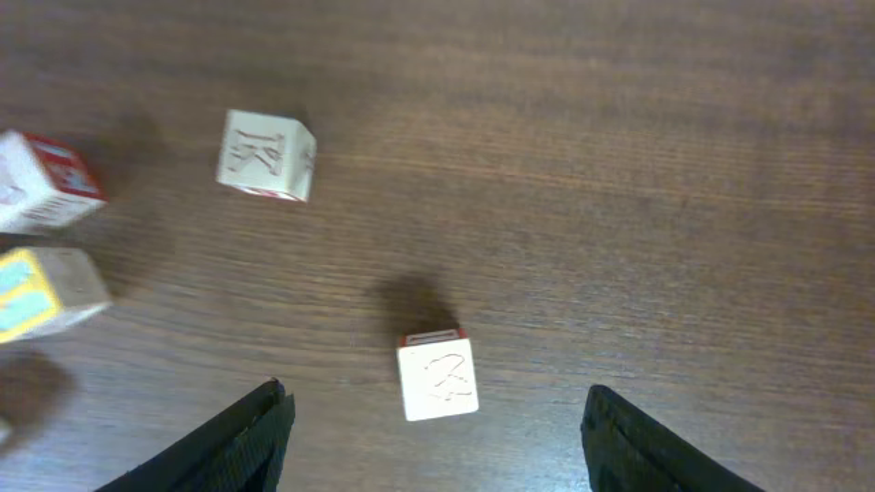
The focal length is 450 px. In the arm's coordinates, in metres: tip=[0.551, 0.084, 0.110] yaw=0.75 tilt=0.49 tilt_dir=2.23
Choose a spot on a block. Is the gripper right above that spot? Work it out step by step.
Block: pixel (435, 361)
Spot straight below the gripper: (423, 342)
Offset right in the image: about 0.005 m
Offset up in the image: about -0.008 m
Image right, in the arm's axes = (cos(yaw), sin(yaw)) = (cos(0.75), sin(0.75)) = (0.732, 0.682)
Image up, in the arm's axes = (-sin(yaw), cos(yaw)) = (-0.682, 0.732)
Move = offset right * image right + offset up * image up = 0.005 * (0.732, 0.682) + (-0.008) * (-0.682, 0.732) = (0.009, -0.002) m
Target = tip + move = (0.551, 0.084) + (0.009, -0.002) = (0.560, 0.082) m
Length of the move = sqrt(0.009^2 + (-0.002)^2) = 0.009 m
Lined up (within 0.02 m)? 0.009 < 0.02, so yes
